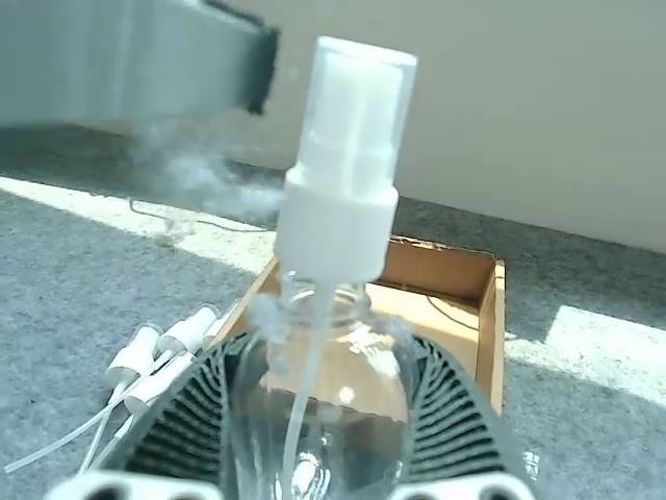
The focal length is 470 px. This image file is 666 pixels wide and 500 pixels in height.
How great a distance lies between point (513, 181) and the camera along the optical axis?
44.5 cm

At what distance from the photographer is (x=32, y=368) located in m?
0.287

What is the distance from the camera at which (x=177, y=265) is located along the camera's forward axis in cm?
38.0

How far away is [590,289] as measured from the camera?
0.376 metres

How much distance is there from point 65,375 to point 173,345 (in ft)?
0.219

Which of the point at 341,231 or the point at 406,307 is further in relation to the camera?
the point at 406,307

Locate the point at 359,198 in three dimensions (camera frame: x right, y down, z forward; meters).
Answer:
(0.003, -0.010, 0.090)

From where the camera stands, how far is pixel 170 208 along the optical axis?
0.452m

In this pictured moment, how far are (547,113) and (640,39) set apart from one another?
0.082 meters

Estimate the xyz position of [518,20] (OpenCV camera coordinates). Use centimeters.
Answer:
(14.0, -18.5, 37.9)

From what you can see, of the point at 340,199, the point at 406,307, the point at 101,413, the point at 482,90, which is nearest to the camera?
the point at 340,199

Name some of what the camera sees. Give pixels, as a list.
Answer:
- clear round bottle (323, 427)

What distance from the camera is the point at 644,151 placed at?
392mm

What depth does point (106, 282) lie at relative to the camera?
1.172ft

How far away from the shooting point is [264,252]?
1.311 feet

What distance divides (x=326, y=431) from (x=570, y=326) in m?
0.296

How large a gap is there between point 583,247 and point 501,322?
0.655 ft

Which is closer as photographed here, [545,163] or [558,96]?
[558,96]
